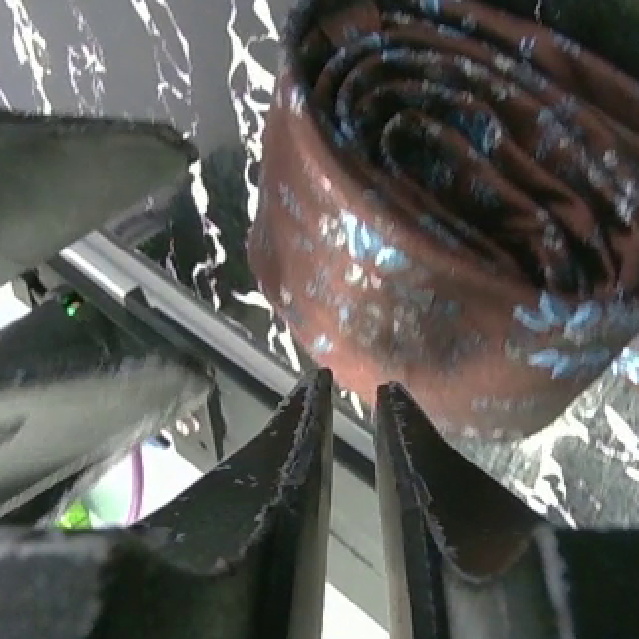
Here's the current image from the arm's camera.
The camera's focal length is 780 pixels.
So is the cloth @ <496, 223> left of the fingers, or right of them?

right

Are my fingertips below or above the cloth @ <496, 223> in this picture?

Below.

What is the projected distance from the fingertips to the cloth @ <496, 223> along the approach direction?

Roughly 0.021 metres.

